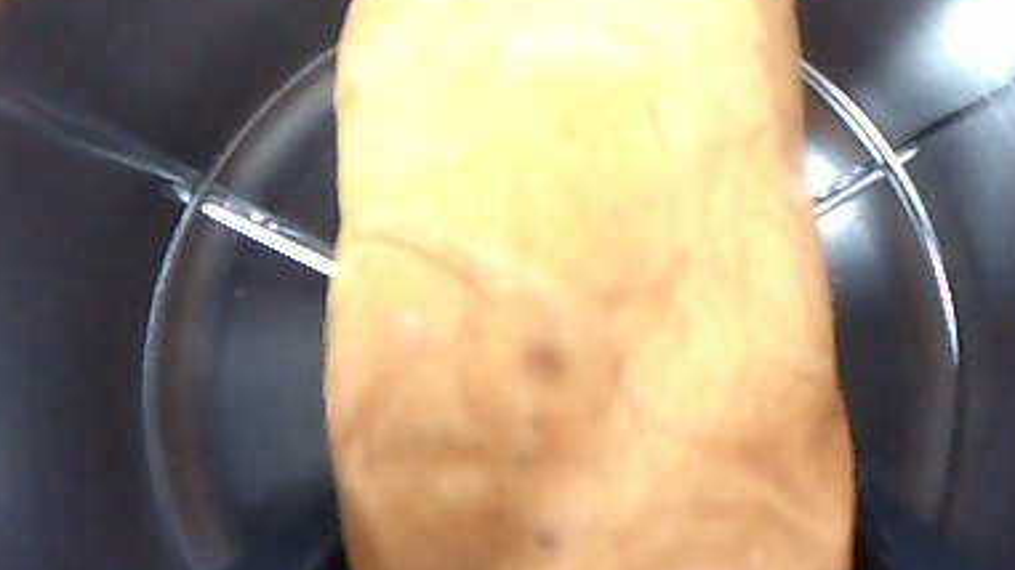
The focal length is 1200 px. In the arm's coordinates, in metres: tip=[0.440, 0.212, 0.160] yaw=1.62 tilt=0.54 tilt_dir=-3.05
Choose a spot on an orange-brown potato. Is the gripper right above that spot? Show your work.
Orange-brown potato: pixel (579, 318)
Where the gripper would land: (606, 521)
Error right in the image ≈ -0.002 m
Error up in the image ≈ 0.018 m
Image right, in the arm's axes = (cos(yaw), sin(yaw)) = (cos(1.62), sin(1.62)) = (-0.049, 0.999)
Image up, in the arm's axes = (-sin(yaw), cos(yaw)) = (-0.999, -0.049)
Move = error right × image right + error up × image up = -0.002 × (-0.049, 0.999) + 0.018 × (-0.999, -0.049) = (-0.018, -0.003) m
New position = tip + move = (0.440, 0.212) + (-0.018, -0.003) = (0.422, 0.209) m
Length of the move = √((-0.018)² + (-0.003)²) = 0.018 m
Lined up (within 0.02 m)? 0.018 < 0.02, so yes
